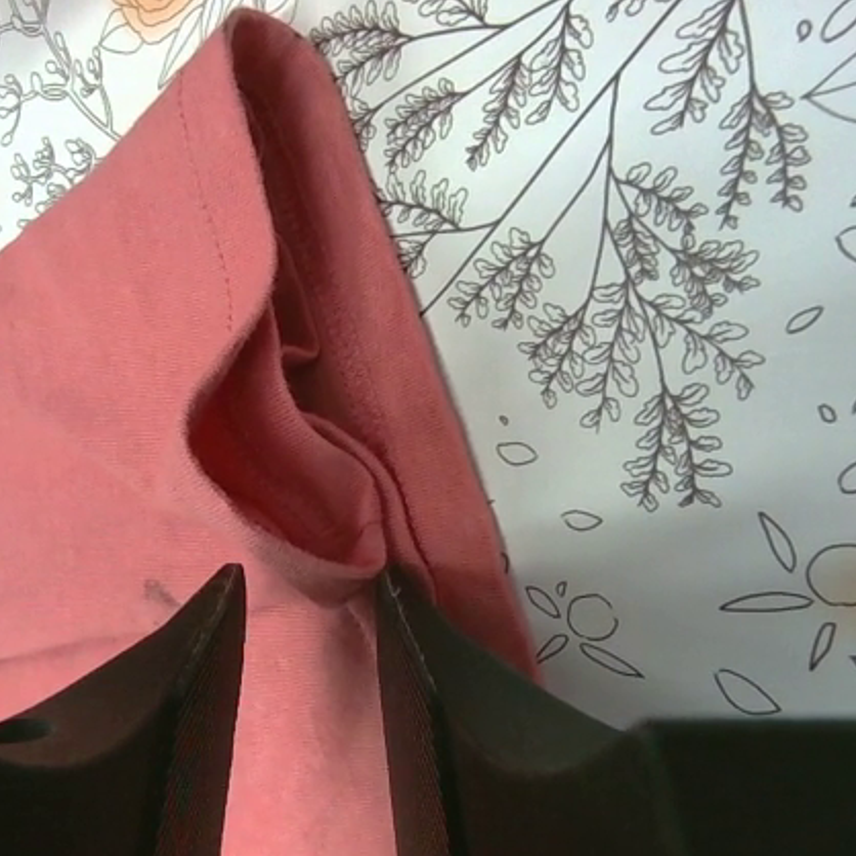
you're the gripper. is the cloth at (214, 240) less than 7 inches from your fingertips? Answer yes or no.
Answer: yes
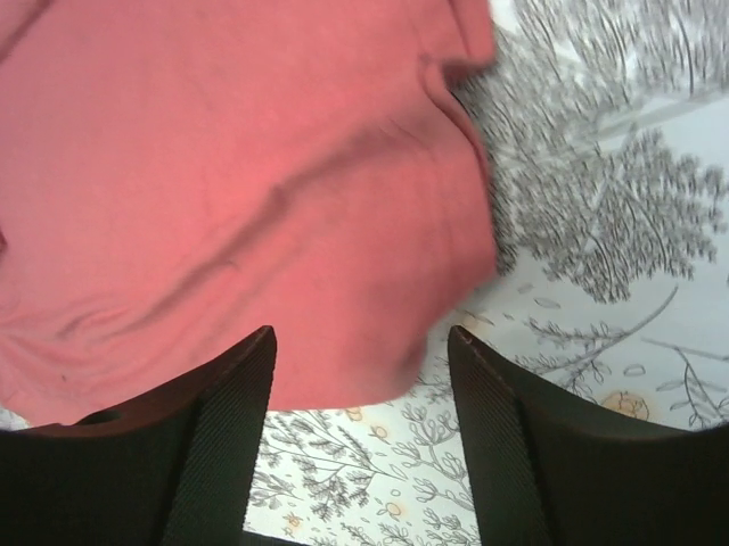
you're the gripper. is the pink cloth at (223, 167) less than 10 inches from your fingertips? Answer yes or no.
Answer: yes
